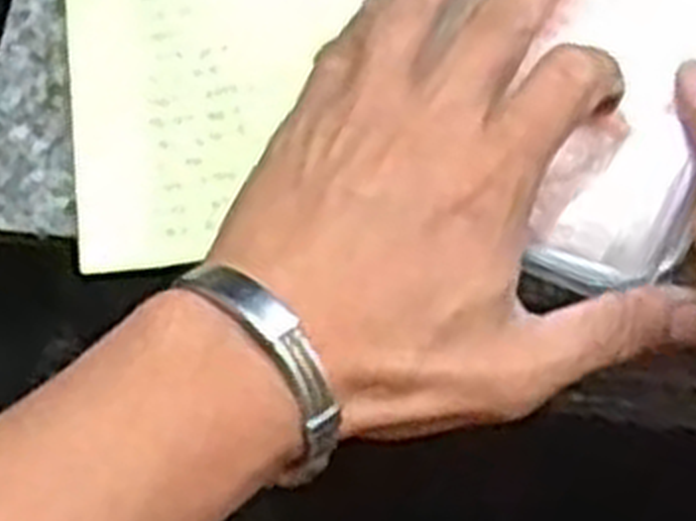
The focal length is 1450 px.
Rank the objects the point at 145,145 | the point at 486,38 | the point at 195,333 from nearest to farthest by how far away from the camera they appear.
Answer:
the point at 195,333, the point at 486,38, the point at 145,145

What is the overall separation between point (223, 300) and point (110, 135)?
0.155 m

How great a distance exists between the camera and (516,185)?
0.435m

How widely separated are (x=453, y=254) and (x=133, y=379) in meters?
0.100

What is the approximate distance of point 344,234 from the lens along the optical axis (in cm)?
42.6

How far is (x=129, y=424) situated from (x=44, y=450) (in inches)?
0.89

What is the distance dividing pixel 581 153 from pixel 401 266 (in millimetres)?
93

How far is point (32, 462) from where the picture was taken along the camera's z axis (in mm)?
380

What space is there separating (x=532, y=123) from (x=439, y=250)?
0.048 meters

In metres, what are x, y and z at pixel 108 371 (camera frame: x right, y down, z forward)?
(-0.066, 0.030, 0.403)

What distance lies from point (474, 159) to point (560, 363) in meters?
0.067

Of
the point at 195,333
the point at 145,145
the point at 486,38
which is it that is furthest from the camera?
the point at 145,145

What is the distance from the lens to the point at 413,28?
46.2 cm

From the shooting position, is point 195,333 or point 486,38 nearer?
point 195,333

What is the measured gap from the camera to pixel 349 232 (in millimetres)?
427

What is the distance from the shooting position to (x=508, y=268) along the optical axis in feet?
1.428

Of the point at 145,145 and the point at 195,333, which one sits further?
the point at 145,145

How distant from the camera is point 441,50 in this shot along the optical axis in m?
0.463

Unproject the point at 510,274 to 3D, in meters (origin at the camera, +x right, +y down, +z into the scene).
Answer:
(0.049, 0.004, 0.435)

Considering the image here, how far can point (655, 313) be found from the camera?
1.455ft

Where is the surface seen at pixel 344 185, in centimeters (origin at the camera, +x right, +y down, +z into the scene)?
(-0.1, -2.2, 43.4)

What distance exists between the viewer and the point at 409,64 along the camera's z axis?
1.502 ft
